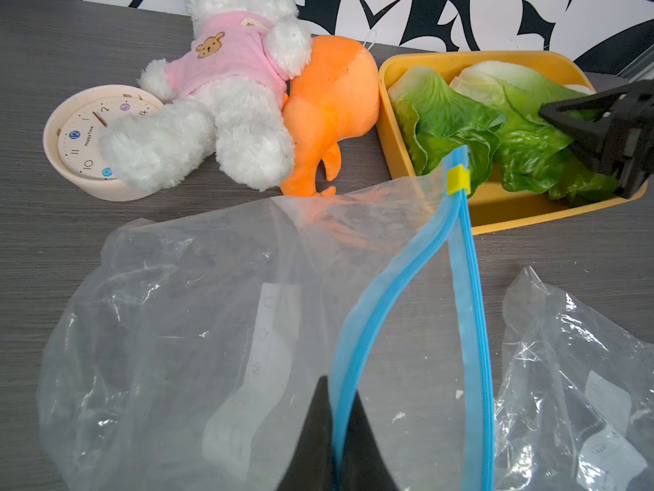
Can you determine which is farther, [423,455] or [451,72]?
[451,72]

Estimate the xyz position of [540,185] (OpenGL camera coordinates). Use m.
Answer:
(0.260, 0.069, -0.328)

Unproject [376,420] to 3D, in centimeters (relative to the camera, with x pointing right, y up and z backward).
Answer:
(5.1, -16.7, -28.7)

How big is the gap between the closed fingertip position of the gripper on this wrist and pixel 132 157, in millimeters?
244

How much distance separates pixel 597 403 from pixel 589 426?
0.096 feet

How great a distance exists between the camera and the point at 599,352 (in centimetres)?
33.9

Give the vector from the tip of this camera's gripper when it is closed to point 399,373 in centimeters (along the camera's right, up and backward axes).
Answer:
(7.9, -8.4, -20.8)

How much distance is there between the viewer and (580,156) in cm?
29.1

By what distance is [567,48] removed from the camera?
51.7 centimetres

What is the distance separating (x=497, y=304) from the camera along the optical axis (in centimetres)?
34.7

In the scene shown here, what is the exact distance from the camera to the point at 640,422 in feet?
1.065

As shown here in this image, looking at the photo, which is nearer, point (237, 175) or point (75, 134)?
point (237, 175)

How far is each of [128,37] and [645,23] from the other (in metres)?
0.879

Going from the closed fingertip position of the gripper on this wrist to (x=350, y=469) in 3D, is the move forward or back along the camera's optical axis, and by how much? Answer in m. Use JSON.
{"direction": "back", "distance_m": 0.036}

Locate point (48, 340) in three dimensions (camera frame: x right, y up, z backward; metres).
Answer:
(-0.249, -0.079, -0.252)

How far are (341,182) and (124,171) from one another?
23.4 cm

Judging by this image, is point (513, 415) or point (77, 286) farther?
point (513, 415)

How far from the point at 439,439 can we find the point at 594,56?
738mm

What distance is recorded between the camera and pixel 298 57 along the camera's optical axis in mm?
282

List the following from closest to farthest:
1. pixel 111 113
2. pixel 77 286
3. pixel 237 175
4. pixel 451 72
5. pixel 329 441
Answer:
pixel 329 441, pixel 237 175, pixel 77 286, pixel 111 113, pixel 451 72

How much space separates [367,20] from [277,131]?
13.72 inches

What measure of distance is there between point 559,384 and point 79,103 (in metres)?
0.621

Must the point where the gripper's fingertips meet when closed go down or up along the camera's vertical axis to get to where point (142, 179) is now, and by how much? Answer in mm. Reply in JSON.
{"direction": "up", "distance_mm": 102}

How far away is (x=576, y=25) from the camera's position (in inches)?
18.72

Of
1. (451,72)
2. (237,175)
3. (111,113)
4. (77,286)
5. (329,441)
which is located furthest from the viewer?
(451,72)

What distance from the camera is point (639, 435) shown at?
12.58 inches

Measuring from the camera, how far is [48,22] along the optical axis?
0.364 metres
